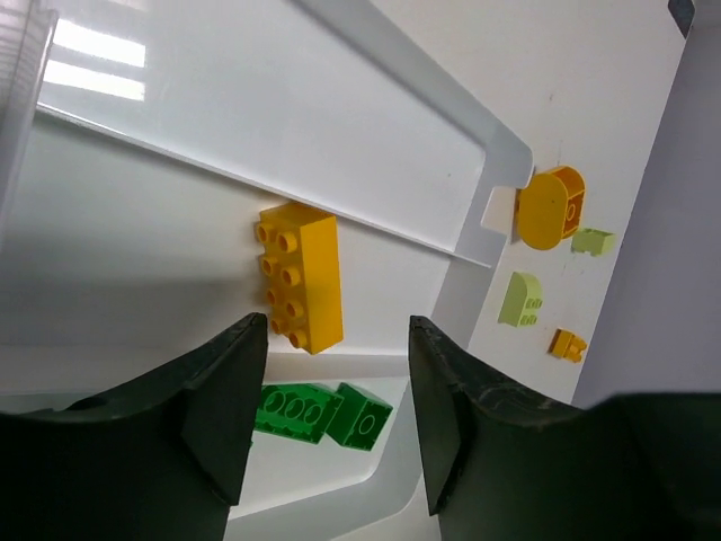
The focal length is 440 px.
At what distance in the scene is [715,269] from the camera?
1.915 ft

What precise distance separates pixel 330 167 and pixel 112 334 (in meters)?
0.123

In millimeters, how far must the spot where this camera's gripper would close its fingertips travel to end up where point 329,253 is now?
52

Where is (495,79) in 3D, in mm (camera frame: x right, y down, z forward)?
(96, -131, 295)

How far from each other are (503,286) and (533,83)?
0.168m

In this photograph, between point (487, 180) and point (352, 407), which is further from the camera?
point (487, 180)

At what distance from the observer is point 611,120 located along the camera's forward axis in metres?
0.453

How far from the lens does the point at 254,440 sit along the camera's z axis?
240 millimetres

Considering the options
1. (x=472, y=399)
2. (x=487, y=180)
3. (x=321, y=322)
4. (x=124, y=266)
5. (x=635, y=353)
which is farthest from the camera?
(x=635, y=353)

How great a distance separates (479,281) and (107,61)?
24.4 cm

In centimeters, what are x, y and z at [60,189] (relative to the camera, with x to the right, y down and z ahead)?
(-9.7, -2.8, 14.6)

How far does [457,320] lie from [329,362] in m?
0.102

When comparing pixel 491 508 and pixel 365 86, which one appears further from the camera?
pixel 365 86

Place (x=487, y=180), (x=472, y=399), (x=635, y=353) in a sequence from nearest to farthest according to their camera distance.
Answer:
(x=472, y=399), (x=487, y=180), (x=635, y=353)

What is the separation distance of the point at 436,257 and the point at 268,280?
136 millimetres

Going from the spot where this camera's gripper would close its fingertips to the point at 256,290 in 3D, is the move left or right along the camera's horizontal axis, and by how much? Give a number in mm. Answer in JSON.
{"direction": "left", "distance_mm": 40}

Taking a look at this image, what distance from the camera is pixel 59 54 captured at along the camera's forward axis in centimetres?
13.5

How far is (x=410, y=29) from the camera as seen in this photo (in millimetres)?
232

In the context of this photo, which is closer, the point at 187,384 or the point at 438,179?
the point at 187,384

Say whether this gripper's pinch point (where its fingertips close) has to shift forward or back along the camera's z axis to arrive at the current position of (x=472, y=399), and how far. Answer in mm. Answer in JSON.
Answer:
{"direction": "back", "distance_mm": 71}

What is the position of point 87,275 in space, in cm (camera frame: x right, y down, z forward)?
(-9.6, 0.0, 15.9)

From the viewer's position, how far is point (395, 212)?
0.861 feet

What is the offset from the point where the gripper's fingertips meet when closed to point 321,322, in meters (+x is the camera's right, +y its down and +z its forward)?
(-0.009, 0.005, 0.053)

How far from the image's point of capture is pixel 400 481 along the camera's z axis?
323 millimetres

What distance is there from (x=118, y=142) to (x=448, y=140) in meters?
0.192

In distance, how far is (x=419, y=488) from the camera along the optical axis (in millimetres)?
399

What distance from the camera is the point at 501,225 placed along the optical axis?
0.361 meters
